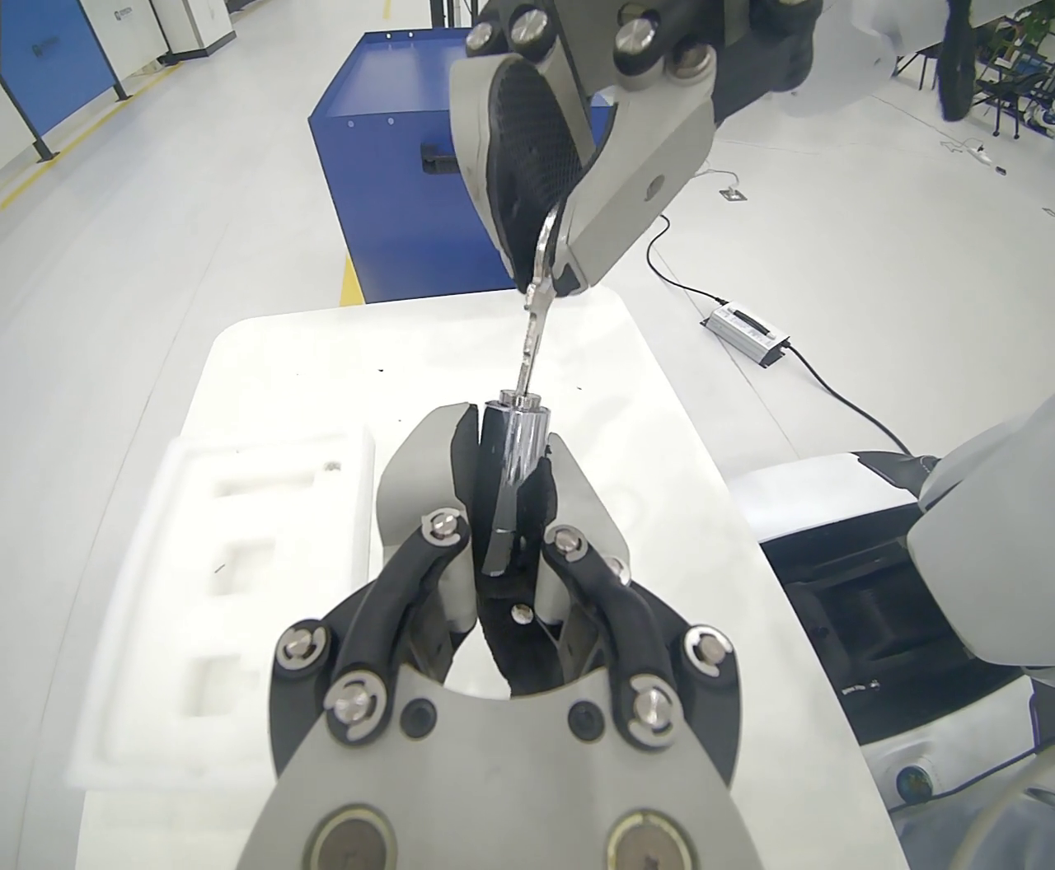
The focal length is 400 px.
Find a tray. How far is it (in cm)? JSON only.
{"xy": [163, 576], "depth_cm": 32.3}
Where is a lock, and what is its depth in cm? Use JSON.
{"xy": [516, 450], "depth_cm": 11.0}
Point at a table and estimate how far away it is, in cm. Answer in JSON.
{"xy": [660, 463], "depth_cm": 43.4}
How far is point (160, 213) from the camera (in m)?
1.990
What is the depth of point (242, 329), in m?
0.557
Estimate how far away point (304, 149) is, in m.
2.418
